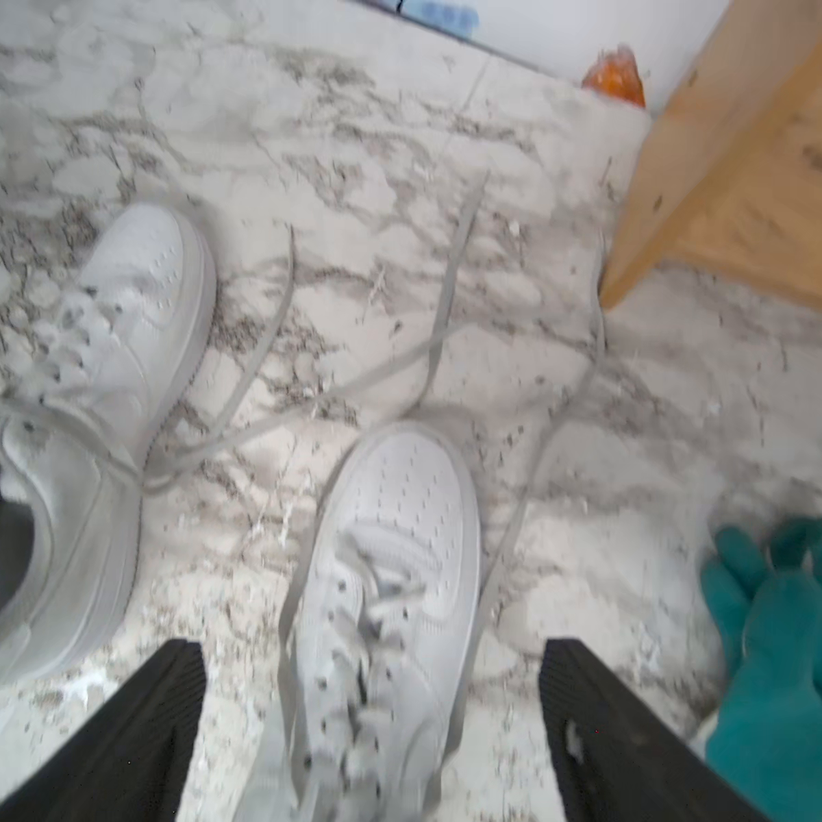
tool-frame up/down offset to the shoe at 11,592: down by 8.4 cm
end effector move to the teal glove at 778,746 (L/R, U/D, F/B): right by 21.2 cm / down by 16.0 cm / forward by 7.7 cm
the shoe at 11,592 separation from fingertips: 21.1 cm
